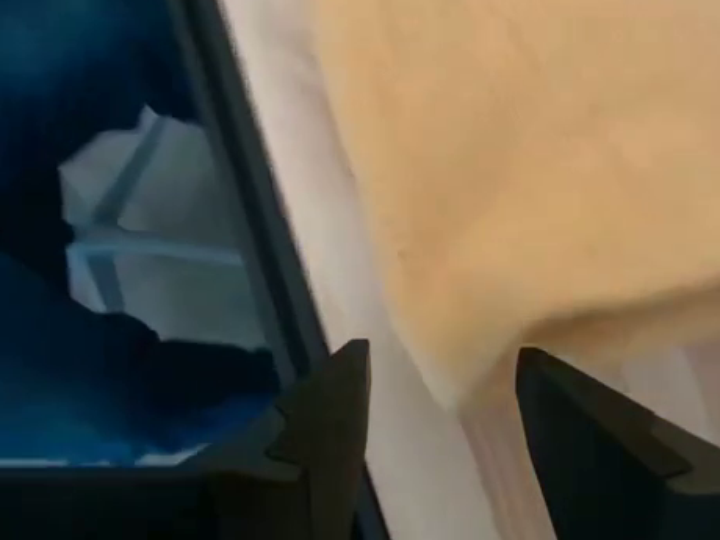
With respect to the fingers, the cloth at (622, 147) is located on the right.
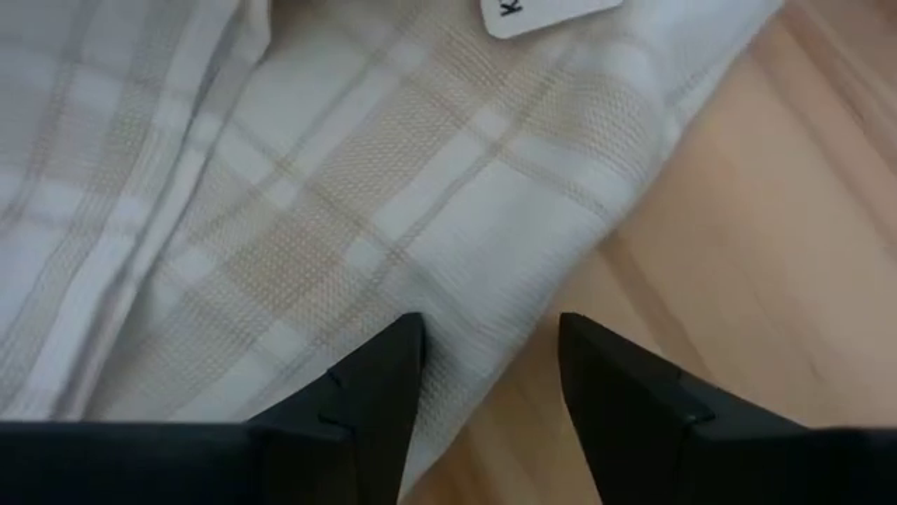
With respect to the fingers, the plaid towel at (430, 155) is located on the left.
